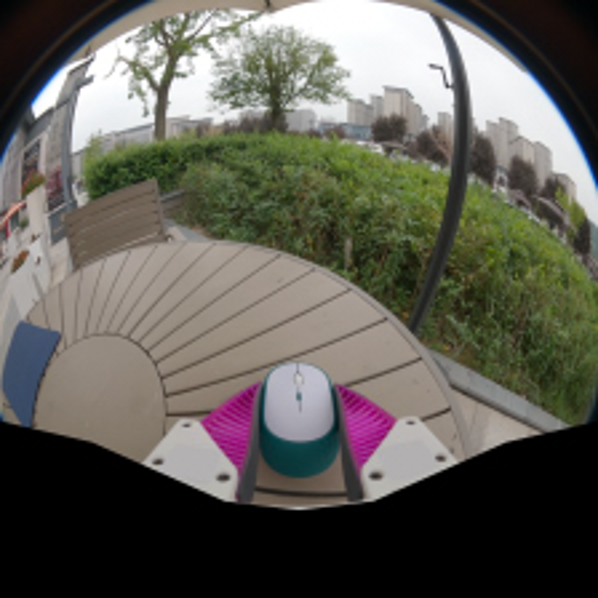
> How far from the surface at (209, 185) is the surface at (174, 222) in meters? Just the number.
1.02
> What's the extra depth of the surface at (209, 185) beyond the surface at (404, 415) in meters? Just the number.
1.83
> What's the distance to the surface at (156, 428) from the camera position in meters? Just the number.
0.15
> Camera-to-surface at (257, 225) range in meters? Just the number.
2.04
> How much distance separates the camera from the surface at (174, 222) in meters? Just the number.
2.67
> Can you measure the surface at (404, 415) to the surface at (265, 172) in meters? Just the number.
2.39
